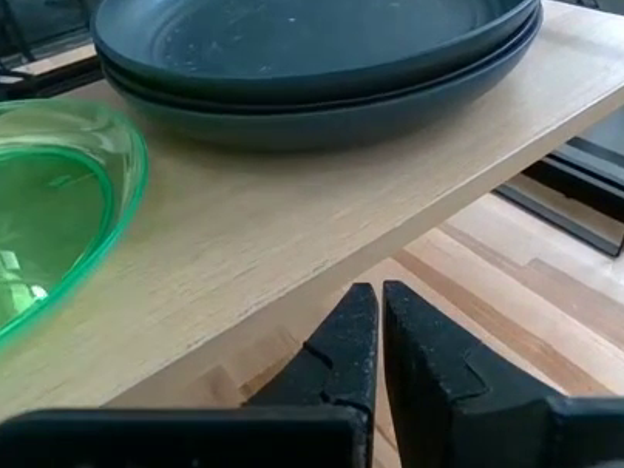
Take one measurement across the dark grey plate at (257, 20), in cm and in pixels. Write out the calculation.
True size ≈ 17.1 cm
Edge pixels: (93, 21), (522, 21)
Apparent size = 522 - 93 = 429 px
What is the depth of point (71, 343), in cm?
14.0
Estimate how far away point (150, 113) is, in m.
0.187
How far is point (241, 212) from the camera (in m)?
0.175
